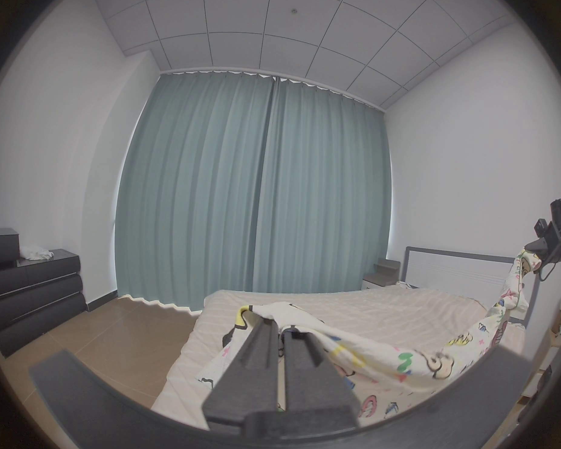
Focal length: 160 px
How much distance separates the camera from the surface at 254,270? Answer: Around 1.44 m
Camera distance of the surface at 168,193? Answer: Around 1.35 m
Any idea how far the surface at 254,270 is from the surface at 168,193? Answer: Around 1.16 m
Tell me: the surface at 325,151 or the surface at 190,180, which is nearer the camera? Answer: The surface at 190,180
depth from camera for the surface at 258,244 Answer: Around 1.46 m
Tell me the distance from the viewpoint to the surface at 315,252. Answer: Around 1.58 m
